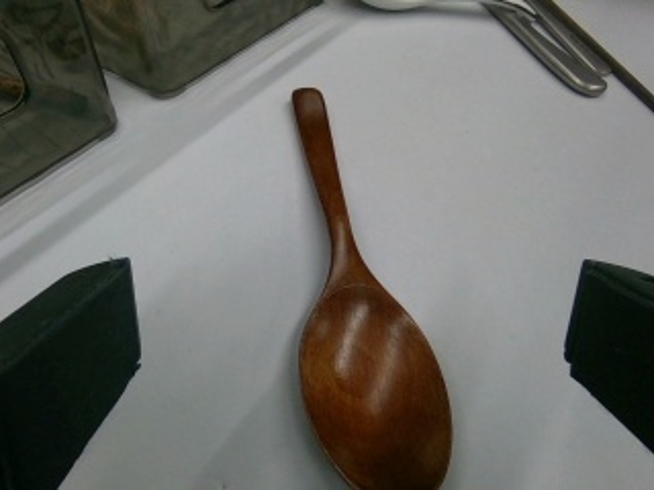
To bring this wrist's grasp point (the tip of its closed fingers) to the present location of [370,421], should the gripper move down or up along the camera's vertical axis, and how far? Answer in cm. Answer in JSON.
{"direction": "down", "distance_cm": 4.2}

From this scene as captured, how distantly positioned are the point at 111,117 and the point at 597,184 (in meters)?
0.224

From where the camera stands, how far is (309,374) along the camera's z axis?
5.16 inches

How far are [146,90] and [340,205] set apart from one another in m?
0.124

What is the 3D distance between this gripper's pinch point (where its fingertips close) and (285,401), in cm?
5.0

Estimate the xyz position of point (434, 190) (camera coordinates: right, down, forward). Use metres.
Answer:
(0.047, -0.024, 0.195)

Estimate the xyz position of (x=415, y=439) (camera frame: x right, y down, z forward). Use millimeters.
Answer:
(24, 53, 121)

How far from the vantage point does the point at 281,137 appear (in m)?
0.208

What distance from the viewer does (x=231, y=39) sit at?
0.235 metres

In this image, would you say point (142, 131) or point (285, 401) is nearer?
point (285, 401)

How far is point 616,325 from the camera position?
7.4cm

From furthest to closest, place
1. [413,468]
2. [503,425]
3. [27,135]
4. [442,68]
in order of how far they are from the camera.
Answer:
[442,68] → [27,135] → [503,425] → [413,468]

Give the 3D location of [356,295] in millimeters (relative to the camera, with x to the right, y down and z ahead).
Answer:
(9, 16, 145)

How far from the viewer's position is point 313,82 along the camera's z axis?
0.236 meters

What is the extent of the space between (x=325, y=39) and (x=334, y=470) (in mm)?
232

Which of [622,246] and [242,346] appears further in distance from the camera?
[622,246]

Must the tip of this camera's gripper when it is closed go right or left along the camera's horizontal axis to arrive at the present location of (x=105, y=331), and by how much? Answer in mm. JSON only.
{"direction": "left", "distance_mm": 43}

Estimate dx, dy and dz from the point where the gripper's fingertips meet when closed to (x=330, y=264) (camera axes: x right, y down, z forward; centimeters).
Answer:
(-0.5, 0.0, 5.4)

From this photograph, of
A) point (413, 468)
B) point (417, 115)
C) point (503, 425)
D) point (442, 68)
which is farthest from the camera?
point (442, 68)

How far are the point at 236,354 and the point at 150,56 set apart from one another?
5.74 inches

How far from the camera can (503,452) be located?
0.434ft

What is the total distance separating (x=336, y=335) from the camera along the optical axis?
0.137 metres

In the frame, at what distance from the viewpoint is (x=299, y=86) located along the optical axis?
234 millimetres

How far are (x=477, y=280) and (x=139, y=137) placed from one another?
15.9 centimetres

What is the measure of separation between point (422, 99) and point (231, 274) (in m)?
0.143

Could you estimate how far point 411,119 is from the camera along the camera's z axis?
224mm

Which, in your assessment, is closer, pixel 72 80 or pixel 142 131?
pixel 72 80
